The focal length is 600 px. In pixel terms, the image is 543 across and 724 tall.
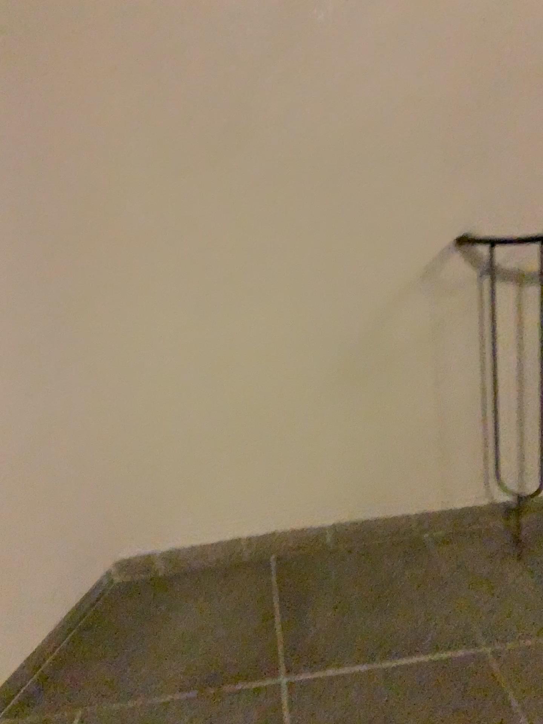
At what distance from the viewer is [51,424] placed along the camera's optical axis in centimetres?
183

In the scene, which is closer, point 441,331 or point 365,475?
point 441,331

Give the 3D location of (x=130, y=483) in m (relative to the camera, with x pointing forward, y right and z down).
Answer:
(2.09, -0.49, 0.45)

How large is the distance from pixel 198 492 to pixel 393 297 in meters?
0.95

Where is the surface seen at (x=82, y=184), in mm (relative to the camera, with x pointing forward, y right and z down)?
(1795, -561, -508)

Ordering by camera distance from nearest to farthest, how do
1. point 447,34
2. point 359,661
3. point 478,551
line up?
point 359,661 < point 447,34 < point 478,551

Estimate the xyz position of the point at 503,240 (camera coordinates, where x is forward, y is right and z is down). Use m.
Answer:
(1.90, 0.74, -0.36)

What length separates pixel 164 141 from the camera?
1.77 metres

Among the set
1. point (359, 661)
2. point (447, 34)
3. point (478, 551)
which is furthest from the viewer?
point (478, 551)

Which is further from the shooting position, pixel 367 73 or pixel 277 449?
pixel 277 449

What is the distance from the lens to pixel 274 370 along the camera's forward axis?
2.00 meters

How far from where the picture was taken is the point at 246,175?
1.82m

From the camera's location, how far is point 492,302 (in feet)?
6.44

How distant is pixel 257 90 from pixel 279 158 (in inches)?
7.8

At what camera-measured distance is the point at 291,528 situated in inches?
85.5

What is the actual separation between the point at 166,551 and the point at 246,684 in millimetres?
670

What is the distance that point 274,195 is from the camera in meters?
1.84

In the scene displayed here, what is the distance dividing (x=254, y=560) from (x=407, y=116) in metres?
1.53

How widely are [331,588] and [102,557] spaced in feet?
2.57

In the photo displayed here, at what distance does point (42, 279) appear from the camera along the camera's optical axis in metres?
1.81

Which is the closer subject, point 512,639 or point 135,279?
point 512,639

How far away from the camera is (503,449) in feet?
6.95

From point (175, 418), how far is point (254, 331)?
0.41m
